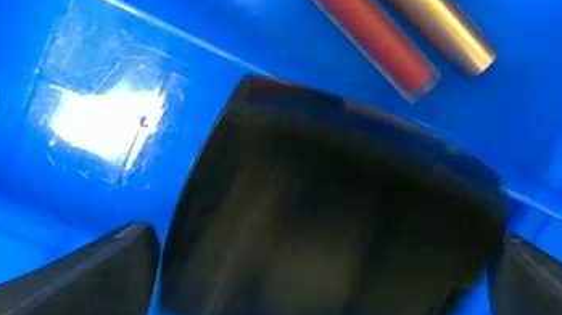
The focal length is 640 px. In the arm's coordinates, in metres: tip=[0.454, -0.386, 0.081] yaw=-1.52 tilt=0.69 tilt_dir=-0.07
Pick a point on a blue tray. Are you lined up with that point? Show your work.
Blue tray: at (50, 12)
Where the gripper would land, going straight down: (317, 241)
Gap right in the picture ≈ -0.074 m
Gap up in the picture ≈ 0.055 m
Picture right, in the arm's axes = (cos(yaw), sin(yaw)) = (cos(-1.52), sin(-1.52)) = (0.051, -0.999)
Picture up, in the arm's axes = (-sin(yaw), cos(yaw)) = (0.999, 0.051)
Move = gap right × picture right + gap up × picture up = -0.074 × (0.051, -0.999) + 0.055 × (0.999, 0.051) = (0.051, 0.077) m
Goal = tip + move = (0.454, -0.386) + (0.051, 0.077) = (0.505, -0.309) m
Distance to move = √(0.051² + 0.077²) = 0.092 m
Lined up (within 0.02 m)? 0.092 ≥ 0.02, so no
